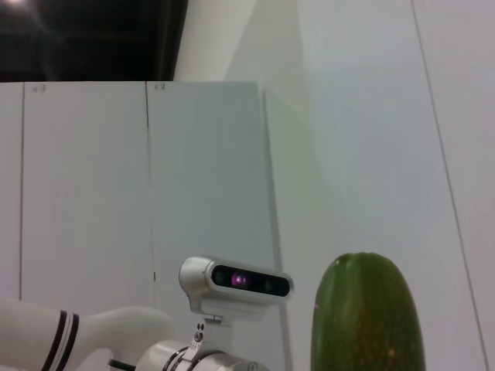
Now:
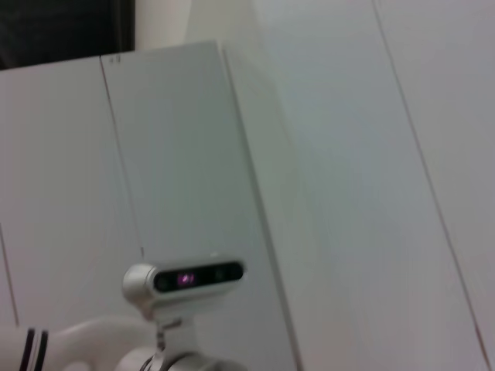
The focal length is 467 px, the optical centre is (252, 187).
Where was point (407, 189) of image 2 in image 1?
[436, 242]
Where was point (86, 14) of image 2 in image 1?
[131, 44]
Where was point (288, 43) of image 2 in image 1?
[331, 90]
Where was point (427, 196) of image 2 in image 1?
[457, 251]
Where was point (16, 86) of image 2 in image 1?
[63, 98]
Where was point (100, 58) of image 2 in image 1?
[145, 83]
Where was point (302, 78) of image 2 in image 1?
[341, 124]
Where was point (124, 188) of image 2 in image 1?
[149, 209]
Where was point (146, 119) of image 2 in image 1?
[180, 145]
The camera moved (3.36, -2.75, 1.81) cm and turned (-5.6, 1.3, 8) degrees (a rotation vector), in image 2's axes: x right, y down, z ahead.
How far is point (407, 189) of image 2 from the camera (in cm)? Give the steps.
In image 1: (436, 242)
Lens distortion: small
Corrected for the turn = (436, 242) rotated by (5.6, -1.3, -8) degrees = (426, 171)
Parallax in x = 426 - 407 = 19 px
Pixels from centre = 426 - 252 = 174 px
Depth = (focal length * move right - pixels from centre * move ahead) / parallax = (467 * 3.36 - 174 * 1.81) / 19 = (1569.12 - 314.94) / 19 = 1254.18 / 19 = 66.0 cm
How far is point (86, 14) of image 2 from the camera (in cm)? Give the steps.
In image 1: (131, 44)
Lens distortion: small
Corrected for the turn = (131, 44) rotated by (5.6, -1.3, -8) degrees = (92, 11)
Parallax in x = 92 - 86 = 6 px, too small to triangulate
Estimated depth: about 290.2 cm
